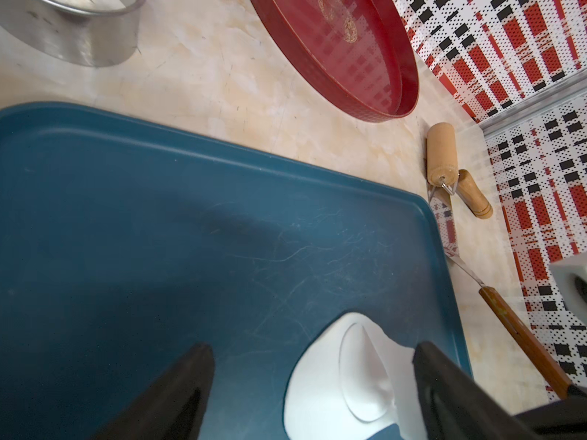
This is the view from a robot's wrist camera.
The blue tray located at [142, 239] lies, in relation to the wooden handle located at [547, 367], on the left side of it in the image.
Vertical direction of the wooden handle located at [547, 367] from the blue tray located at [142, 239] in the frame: down
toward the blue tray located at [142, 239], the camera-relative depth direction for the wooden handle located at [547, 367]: closer
